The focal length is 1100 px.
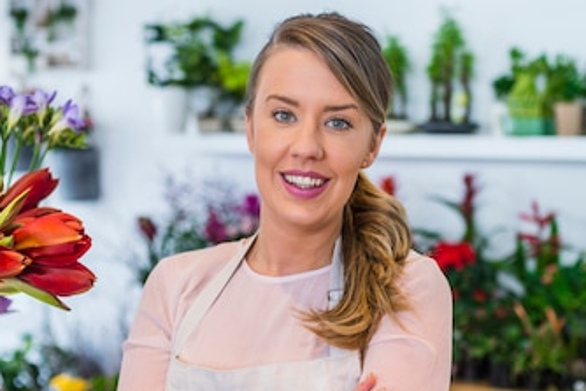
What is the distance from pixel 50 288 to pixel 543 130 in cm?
212

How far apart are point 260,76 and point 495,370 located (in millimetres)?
1626

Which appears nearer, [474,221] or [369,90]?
[369,90]

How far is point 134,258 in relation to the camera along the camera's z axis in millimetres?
3452

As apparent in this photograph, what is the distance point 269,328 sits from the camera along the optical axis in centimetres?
152

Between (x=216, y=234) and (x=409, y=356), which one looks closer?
(x=409, y=356)

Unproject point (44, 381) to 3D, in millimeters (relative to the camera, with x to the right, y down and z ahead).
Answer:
(-834, 625, 3689)

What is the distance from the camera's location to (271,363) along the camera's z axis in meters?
1.48

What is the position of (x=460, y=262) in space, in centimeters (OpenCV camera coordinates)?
(45, 18, 296)

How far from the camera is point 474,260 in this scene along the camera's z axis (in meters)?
3.05

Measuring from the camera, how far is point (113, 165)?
13.1 ft

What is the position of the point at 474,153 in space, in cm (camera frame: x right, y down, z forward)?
(50, -12, 305)

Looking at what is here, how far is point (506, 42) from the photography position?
10.6 feet

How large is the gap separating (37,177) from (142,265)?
8.21 feet

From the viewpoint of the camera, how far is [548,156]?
2929mm

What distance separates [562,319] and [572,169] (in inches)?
18.8

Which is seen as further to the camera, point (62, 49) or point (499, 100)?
point (62, 49)

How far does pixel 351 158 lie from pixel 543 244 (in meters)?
1.65

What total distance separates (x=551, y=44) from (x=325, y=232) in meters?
1.82

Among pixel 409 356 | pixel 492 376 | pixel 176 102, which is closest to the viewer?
pixel 409 356

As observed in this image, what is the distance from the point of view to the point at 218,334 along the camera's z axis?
1.54 metres

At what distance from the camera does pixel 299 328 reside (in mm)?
1512

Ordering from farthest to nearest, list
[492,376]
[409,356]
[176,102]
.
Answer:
[176,102] > [492,376] > [409,356]
